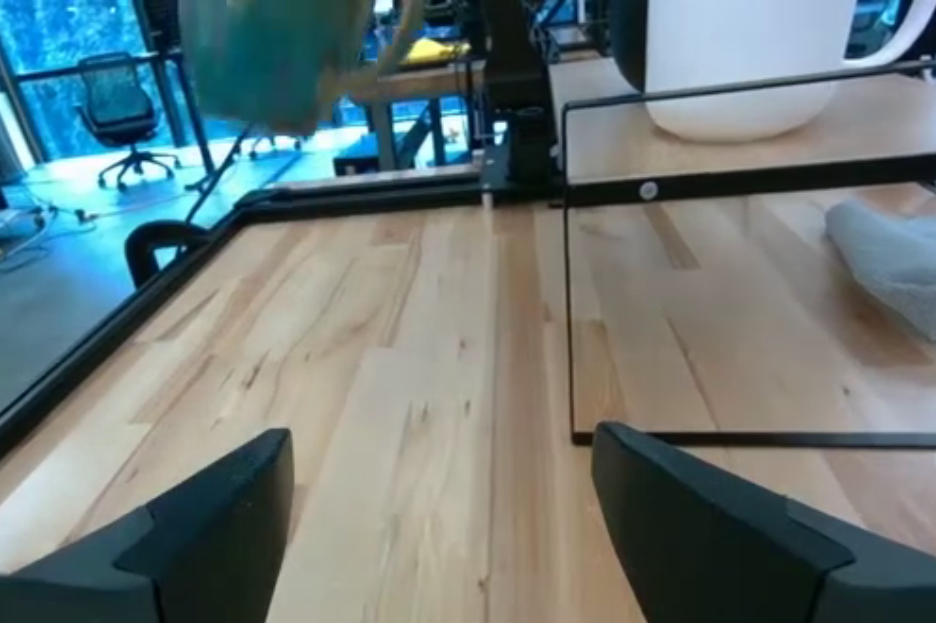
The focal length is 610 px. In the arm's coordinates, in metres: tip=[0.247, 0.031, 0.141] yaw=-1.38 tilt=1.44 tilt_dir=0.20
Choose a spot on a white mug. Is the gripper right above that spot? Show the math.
White mug: at (719, 40)
Where the gripper would land: below the image
Gap right in the image ≈ 0.151 m
Gap up in the image ≈ 0.220 m
Image right, in the arm's axes = (cos(yaw), sin(yaw)) = (cos(-1.38), sin(-1.38)) = (0.190, -0.982)
Image up, in the arm's axes = (-sin(yaw), cos(yaw)) = (0.982, 0.190)
Move = gap right × image right + gap up × image up = 0.151 × (0.190, -0.982) + 0.220 × (0.982, 0.190) = (0.245, -0.106) m
Goal = tip + move = (0.247, 0.031) + (0.245, -0.106) = (0.492, -0.075) m
Distance to move = √(0.245² + (-0.106)²) = 0.267 m
Lined up (within 0.02 m)? 0.267 ≥ 0.02, so no
